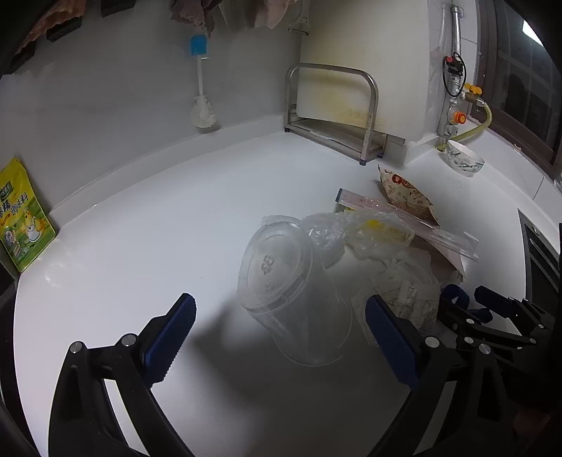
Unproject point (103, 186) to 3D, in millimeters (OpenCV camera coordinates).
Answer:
(-302, -83, 265)

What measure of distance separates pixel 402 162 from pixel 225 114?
1.154ft

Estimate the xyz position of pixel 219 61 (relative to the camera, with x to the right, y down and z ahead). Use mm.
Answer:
(-109, -305, 274)

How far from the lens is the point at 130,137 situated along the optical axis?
263 mm

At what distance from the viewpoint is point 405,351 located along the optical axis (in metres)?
0.063

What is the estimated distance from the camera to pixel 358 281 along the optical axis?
18.0cm

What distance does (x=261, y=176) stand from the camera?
305mm

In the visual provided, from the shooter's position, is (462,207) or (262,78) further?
(262,78)

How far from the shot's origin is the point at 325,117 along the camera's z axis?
0.361m

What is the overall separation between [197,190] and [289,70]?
309mm

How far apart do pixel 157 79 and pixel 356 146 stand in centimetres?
36.5

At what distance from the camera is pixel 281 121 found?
438 mm

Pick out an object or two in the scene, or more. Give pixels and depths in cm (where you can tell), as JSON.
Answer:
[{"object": "clear plastic cup", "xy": [292, 292]}, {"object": "brush", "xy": [202, 105], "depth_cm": 30.6}, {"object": "green-yellow pouch", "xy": [19, 225]}]

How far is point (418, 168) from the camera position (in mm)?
360

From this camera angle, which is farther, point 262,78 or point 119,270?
point 262,78

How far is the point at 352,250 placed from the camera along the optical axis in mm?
205

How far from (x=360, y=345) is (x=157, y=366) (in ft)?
0.457

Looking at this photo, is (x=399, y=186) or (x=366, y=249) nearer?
(x=366, y=249)
